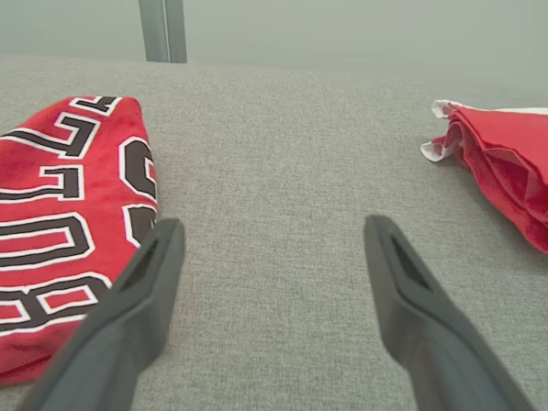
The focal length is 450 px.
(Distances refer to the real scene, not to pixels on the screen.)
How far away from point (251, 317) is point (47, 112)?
0.15 meters

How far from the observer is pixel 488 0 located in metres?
0.70

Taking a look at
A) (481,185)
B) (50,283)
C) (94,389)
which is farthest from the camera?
(481,185)

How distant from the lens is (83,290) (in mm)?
191

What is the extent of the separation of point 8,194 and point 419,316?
20.6cm

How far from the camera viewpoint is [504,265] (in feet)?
0.83

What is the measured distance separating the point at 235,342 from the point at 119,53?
708 millimetres

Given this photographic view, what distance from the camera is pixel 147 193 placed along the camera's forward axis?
246mm

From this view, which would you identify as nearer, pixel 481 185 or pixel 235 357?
pixel 235 357

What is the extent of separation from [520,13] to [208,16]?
497 millimetres

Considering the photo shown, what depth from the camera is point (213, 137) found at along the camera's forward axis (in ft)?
1.10

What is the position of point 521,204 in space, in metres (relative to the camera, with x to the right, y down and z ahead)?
(0.137, -0.001, 0.255)

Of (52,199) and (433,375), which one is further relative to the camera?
(52,199)

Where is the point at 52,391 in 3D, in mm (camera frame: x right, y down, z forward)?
(-32, 27, 65)

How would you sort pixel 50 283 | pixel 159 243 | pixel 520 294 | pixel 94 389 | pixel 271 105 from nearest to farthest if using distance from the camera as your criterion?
pixel 94 389, pixel 159 243, pixel 50 283, pixel 520 294, pixel 271 105

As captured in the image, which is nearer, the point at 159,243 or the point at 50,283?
the point at 159,243

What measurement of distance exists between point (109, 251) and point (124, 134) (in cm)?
8.4

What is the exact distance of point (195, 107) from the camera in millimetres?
373

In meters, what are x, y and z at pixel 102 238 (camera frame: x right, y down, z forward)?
(-0.081, 0.015, 0.210)

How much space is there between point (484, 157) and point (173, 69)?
0.31 m

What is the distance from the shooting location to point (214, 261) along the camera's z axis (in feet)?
0.80

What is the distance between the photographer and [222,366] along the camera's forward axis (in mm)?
201

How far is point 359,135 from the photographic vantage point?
351 millimetres
